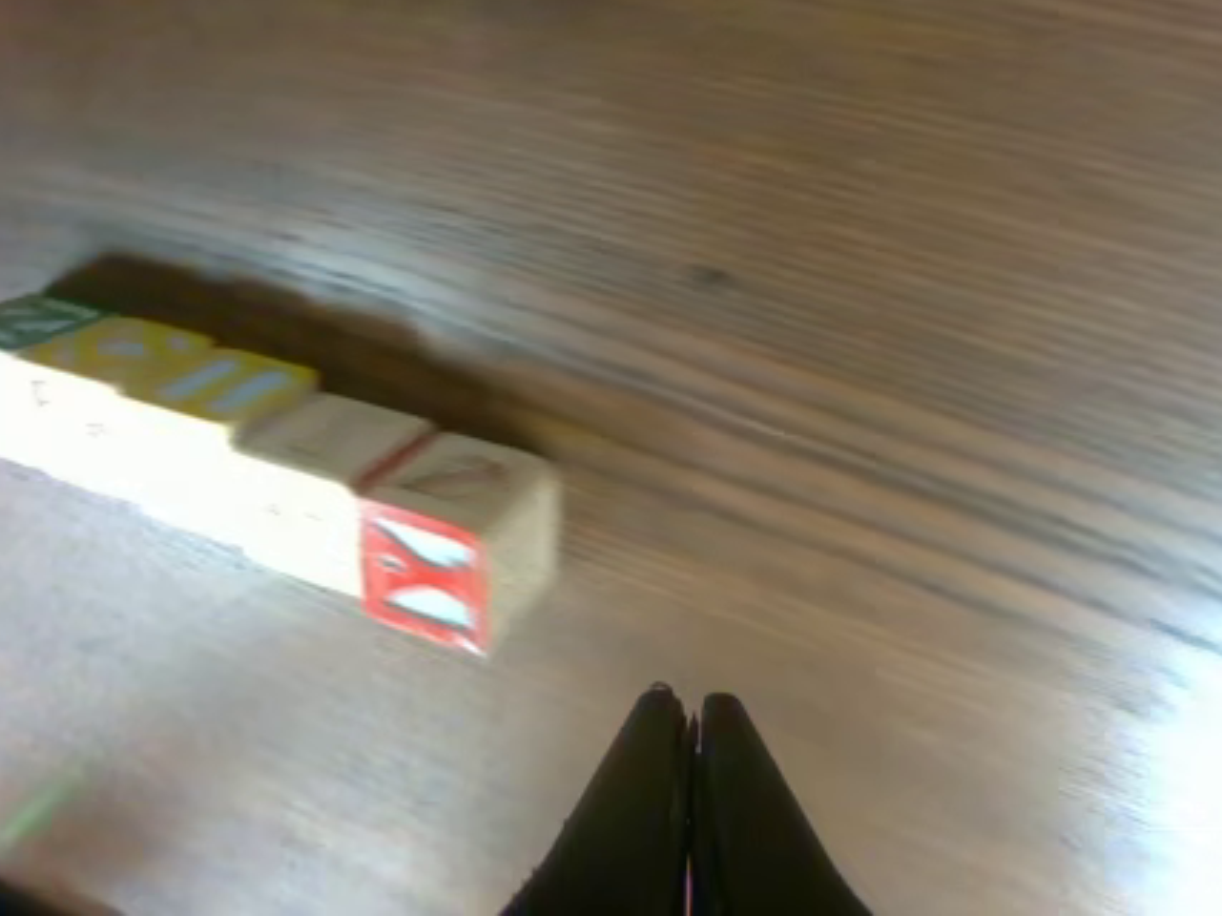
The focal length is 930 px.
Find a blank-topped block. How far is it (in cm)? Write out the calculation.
Location: (459, 510)
Opposite edges: (432, 637), (480, 443)
Apparent span = √((480 − 432)² + (637 − 443)²) = 200 px
Physical span ≈ 4.1 cm
Depth = focal length × physical span / apparent span = 930 × 4.1 / 200 = 19.1 cm
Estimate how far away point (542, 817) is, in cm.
25.0
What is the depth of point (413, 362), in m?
0.202
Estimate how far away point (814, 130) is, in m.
0.152
